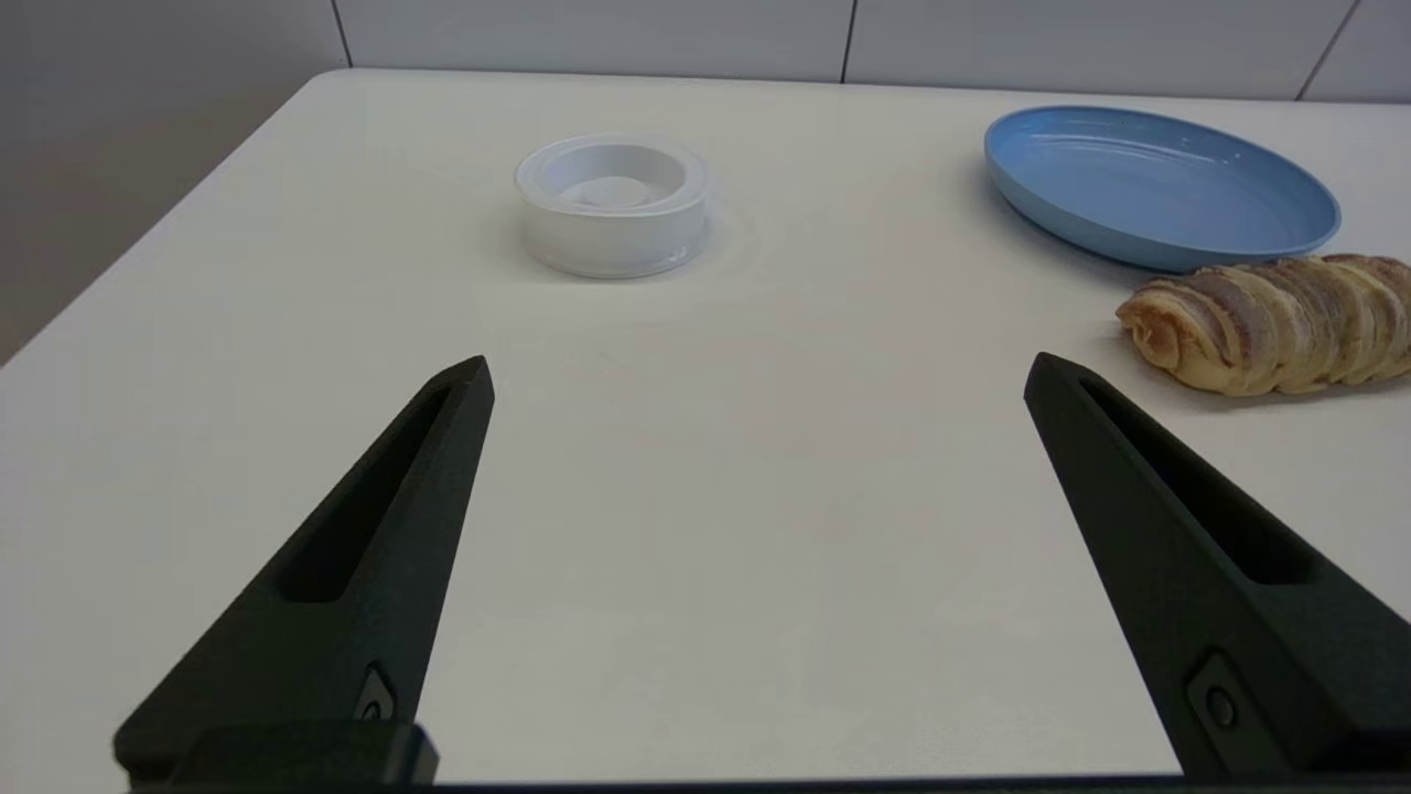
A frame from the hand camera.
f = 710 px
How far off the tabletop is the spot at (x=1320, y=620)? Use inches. 5.7
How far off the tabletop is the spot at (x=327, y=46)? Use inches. 0.6
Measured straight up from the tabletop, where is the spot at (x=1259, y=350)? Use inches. 1.2
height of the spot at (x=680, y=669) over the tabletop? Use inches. 0.0
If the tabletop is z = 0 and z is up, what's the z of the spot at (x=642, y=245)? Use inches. 0.7
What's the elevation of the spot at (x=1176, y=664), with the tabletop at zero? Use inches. 5.1
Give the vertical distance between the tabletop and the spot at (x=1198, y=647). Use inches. 5.3
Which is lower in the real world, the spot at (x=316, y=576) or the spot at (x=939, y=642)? spot at (x=939, y=642)
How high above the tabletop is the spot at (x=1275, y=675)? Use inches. 5.6
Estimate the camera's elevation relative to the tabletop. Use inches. 8.1
